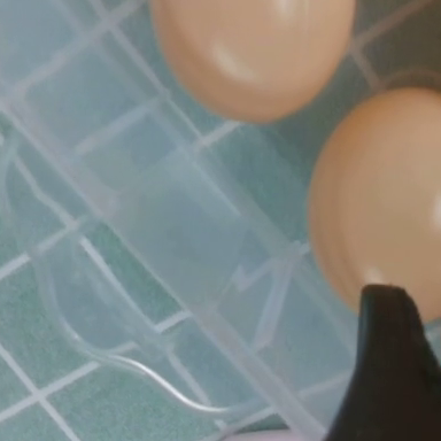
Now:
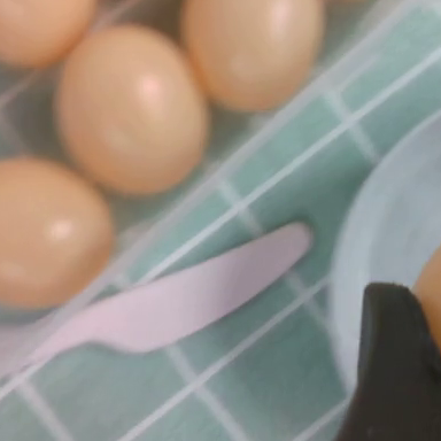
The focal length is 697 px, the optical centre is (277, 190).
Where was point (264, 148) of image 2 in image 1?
out of view
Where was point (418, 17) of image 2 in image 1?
out of view
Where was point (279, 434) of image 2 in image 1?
out of view
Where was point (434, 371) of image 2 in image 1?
on the gripper
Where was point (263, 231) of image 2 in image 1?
out of view
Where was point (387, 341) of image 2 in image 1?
on the gripper
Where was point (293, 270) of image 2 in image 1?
out of view
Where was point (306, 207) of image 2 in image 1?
out of view
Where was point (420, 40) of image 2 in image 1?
out of view
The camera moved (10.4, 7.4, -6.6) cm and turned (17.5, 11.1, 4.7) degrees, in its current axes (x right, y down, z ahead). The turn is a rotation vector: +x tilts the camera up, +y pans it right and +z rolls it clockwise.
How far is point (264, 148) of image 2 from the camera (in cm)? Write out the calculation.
Match in image 1: out of view, so can't triangulate
Estimated depth ≈ 25.6 cm
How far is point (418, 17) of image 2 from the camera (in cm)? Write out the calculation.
Match in image 1: out of view, so can't triangulate
Estimated depth ≈ 25.7 cm
